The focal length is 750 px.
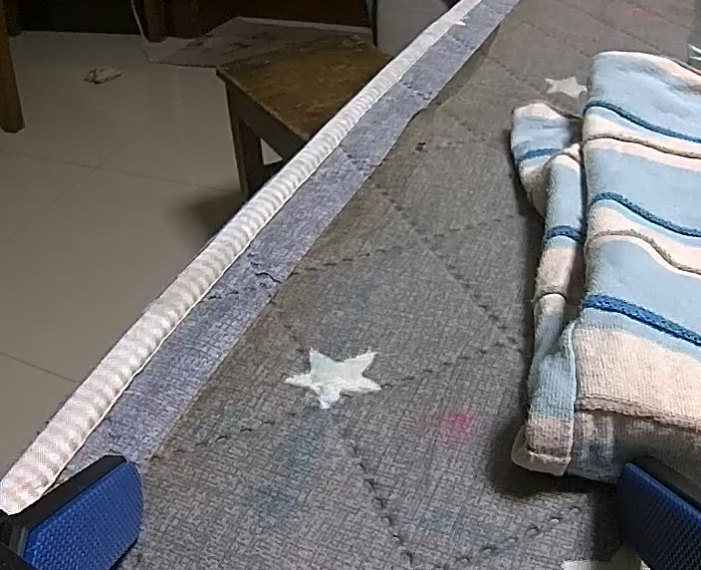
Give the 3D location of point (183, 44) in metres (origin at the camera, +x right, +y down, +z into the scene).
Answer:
(-0.556, -0.795, 2.348)

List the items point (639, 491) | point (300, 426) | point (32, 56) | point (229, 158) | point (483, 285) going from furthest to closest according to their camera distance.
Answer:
point (32, 56)
point (229, 158)
point (483, 285)
point (300, 426)
point (639, 491)

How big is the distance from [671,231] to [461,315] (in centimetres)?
6.4

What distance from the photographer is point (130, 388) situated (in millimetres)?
188

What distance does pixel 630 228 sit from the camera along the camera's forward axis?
0.624 ft

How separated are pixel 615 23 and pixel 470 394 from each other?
13.69 inches

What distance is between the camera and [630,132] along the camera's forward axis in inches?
9.45

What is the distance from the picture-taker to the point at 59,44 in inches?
96.06

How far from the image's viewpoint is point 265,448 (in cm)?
17.1

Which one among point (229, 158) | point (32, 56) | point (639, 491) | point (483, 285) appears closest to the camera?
point (639, 491)

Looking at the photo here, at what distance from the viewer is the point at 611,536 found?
147mm

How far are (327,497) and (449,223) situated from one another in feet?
0.38

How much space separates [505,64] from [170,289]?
0.23 metres

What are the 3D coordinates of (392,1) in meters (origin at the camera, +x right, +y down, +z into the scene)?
(0.070, -0.488, 1.224)

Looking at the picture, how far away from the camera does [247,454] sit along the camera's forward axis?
170 mm

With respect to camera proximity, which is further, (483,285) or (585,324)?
(483,285)

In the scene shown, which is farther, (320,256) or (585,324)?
(320,256)

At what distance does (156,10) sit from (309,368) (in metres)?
2.45

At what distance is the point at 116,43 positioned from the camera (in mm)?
2416

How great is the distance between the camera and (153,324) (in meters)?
0.21

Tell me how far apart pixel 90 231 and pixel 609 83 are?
136.5 centimetres

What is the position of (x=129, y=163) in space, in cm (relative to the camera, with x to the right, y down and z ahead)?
(-52.3, -28.6, 170.4)

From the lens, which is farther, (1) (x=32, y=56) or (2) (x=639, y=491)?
(1) (x=32, y=56)
